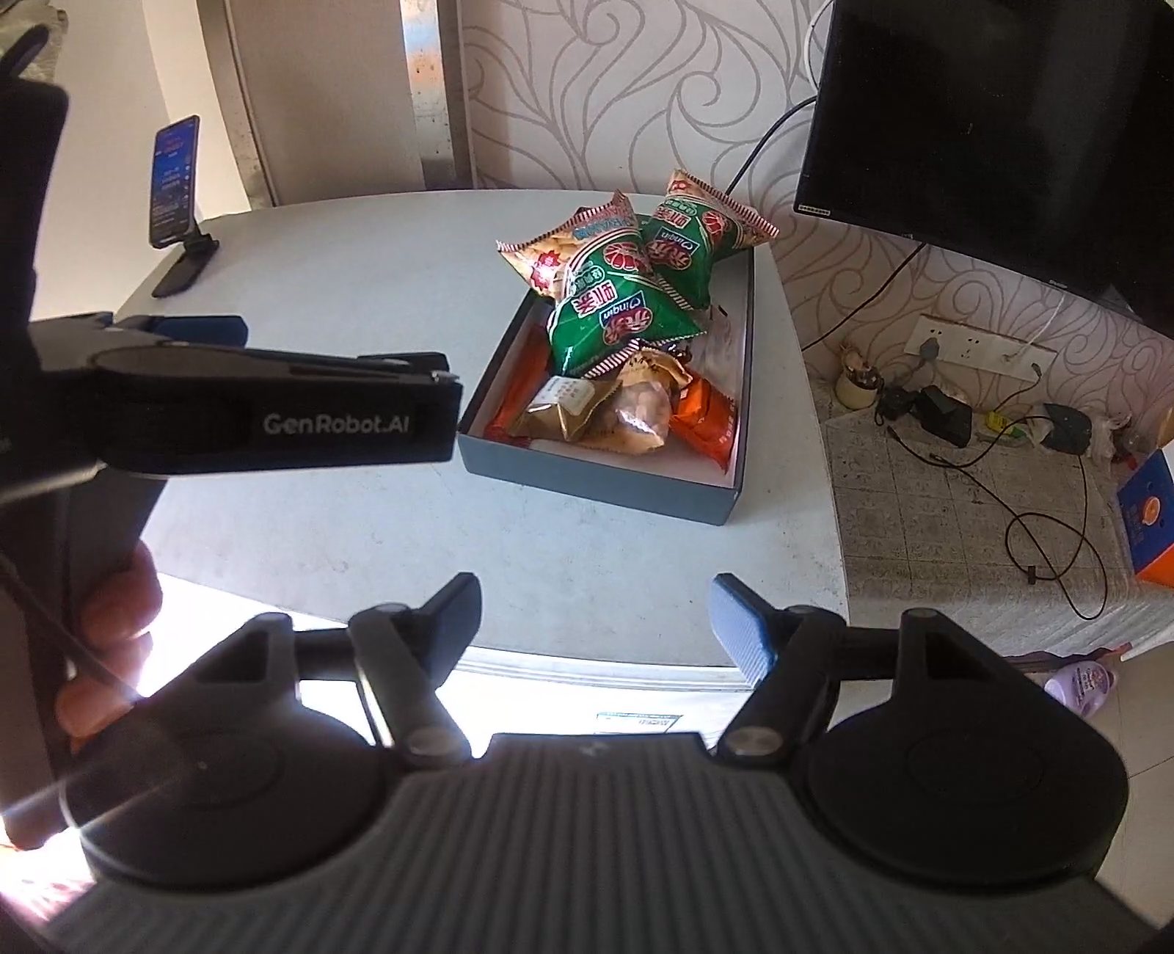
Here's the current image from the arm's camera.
Estimate the brown packet seen at column 633, row 419's real width, not how big it looks in the image.
A. 4.2 centimeters
B. 8.1 centimeters
C. 1.1 centimeters
D. 2.2 centimeters
A.

I need to know which is nearer the camera, the dark TV or the brown packet seen at column 633, row 419.
A. the dark TV
B. the brown packet
B.

Length of the brown packet seen at column 633, row 419 (longest side)?
A. 3.9 centimeters
B. 2.1 centimeters
C. 7.2 centimeters
D. 13.3 centimeters
C.

Based on this photo, what's the distance between the brown packet seen at column 633, row 419 and the dark TV seen at column 1009, row 133?
A. 12.1 centimeters
B. 62.7 centimeters
C. 36.2 centimeters
D. 20.9 centimeters
B.

